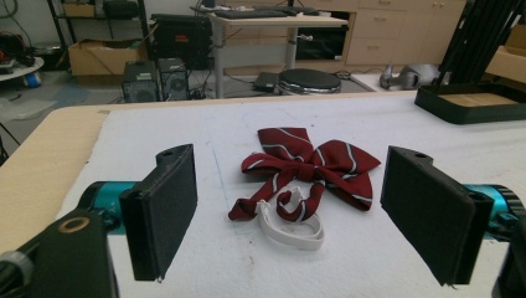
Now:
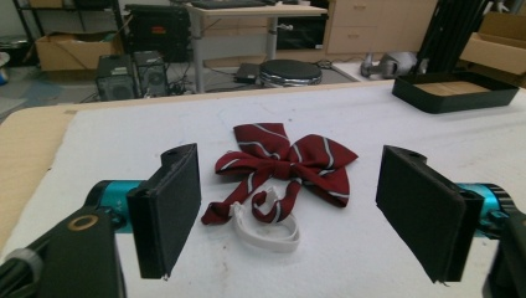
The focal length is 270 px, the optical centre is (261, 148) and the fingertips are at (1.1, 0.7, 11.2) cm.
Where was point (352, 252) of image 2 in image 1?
[376, 254]
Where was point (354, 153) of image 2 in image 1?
[376, 159]
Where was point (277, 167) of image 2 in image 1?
[301, 169]
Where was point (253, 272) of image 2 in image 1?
[278, 267]
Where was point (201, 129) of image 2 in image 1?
[227, 131]
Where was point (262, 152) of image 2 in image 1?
[286, 154]
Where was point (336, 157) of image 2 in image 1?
[359, 162]
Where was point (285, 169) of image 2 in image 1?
[309, 171]
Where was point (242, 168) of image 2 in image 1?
[267, 168]
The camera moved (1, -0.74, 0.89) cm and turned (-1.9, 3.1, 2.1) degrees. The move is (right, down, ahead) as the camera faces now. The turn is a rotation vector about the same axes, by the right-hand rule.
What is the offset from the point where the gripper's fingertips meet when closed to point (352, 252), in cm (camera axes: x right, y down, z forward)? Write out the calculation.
Same point in image 1: (376, 254)
Lens distortion: small
Corrected for the turn = (376, 254) rotated by (1.9, -3.1, -2.1) degrees = (361, 238)
Disparity in y = 238 − 252 = -14 px
Pixels from centre = 238 − 148 = 90 px
Depth = (focal length × move down − pixels from centre × move ahead) / disparity = (270 × (-0.74) − 90 × 0.89) / (-14) = (-199.8 − 80.1) / (-14) = -279.9 / (-14) = 20.0 cm
Right of the camera = (x − centre x) × depth / focal length = (352 − 261) × 20.0 / 270 = 6.7 cm
Down from the camera = (y − centre y) × depth / focal length = (252 − 148) × 20.0 / 270 = 7.7 cm
Offset = (right, down, depth) − fingertips = (6.7, 7.7, 20.0) − (1.1, 0.7, 11.2) = (5.6, 7.0, 8.8) cm
If I closed now, would that point be between the fingertips? no
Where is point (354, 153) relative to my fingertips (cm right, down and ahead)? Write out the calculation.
Same point in image 1: (376, 159)
Lens distortion: small
Corrected for the turn = (376, 159) rotated by (1.9, -3.1, -2.1) degrees = (359, 146)
Disparity in y = 146 − 153 = -7 px, too small to triangulate
Estimated depth ≈ 29.5 cm
Right of the camera = (x − centre x) × depth / focal length = (354 − 261) × 29.5 / 270 = 10.2 cm
Down from the camera = (y − centre y) × depth / focal length = (153 − 148) × 29.5 / 270 = 0.5 cm
Offset = (right, down, depth) − fingertips = (10.2, 0.5, 29.5) − (1.1, 0.7, 11.2) = (9.1, -0.2, 18.3) cm
If I closed now, would that point be between the fingertips? no
